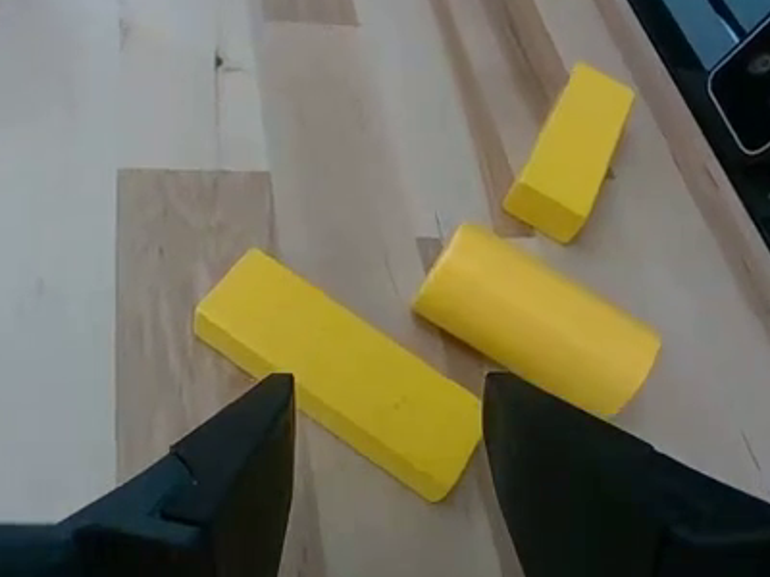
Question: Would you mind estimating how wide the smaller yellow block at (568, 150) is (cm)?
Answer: 2.6 cm

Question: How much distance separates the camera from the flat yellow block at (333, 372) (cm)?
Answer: 15.1 cm

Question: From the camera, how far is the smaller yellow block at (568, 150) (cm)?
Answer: 21.1 cm

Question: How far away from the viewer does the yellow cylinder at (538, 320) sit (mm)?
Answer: 158 mm

